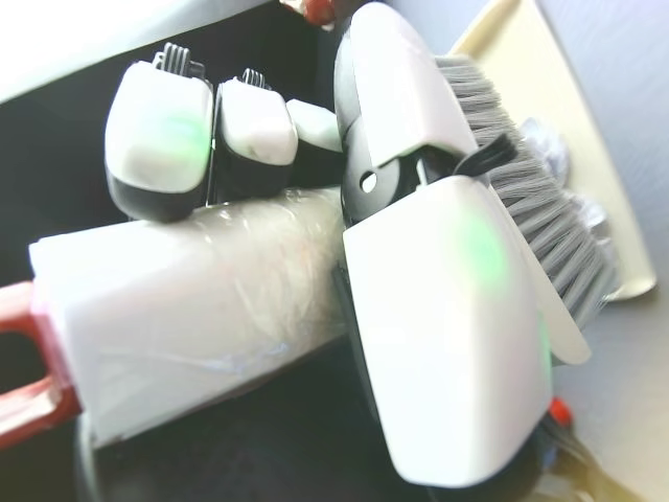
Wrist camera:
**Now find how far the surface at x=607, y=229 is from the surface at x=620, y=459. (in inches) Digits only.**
9.2

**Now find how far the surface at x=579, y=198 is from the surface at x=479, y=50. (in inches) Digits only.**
4.4

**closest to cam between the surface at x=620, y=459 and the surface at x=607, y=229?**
surface at x=607, y=229

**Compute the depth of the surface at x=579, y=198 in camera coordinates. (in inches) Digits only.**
7.5

